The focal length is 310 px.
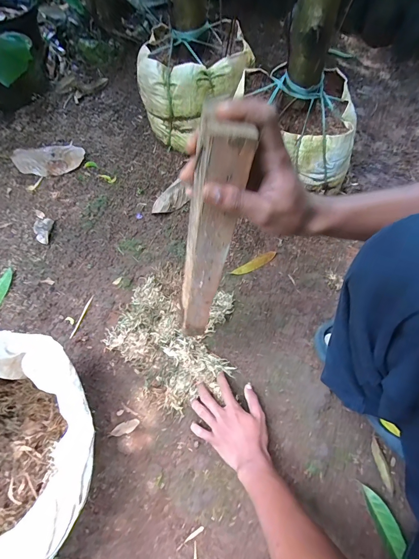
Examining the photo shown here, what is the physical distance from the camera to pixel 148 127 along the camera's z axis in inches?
39.87

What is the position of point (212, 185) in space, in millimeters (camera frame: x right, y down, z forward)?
(2, -78, 261)

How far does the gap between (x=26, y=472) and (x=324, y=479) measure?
47.9 centimetres

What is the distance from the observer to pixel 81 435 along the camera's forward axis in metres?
0.463

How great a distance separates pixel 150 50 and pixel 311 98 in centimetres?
46.9

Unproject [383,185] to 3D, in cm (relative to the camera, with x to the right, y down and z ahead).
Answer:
(48.9, -26.5, 88.7)

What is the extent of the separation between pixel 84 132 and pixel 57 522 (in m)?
1.013

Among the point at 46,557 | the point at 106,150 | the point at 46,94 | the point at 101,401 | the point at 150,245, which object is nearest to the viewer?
the point at 46,557

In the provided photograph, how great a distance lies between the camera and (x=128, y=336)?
25.77 inches

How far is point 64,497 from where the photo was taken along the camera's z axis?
41.6 cm

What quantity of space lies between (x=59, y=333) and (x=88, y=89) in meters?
0.951

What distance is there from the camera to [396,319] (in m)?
0.221

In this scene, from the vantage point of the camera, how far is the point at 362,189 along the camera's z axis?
2.870 feet

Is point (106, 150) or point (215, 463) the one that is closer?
point (215, 463)

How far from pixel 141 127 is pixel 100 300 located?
62.6 centimetres

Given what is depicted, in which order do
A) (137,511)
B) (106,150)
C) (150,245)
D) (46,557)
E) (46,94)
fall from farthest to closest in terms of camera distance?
(46,94)
(106,150)
(150,245)
(137,511)
(46,557)

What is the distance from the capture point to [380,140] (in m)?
0.981

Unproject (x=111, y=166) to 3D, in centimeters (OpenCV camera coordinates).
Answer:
(-28.8, -33.3, 92.8)

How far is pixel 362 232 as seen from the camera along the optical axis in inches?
13.43

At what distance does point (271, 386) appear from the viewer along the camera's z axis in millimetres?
601

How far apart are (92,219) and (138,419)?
511 millimetres

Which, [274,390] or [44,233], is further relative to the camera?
[44,233]

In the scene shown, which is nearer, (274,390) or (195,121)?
(274,390)
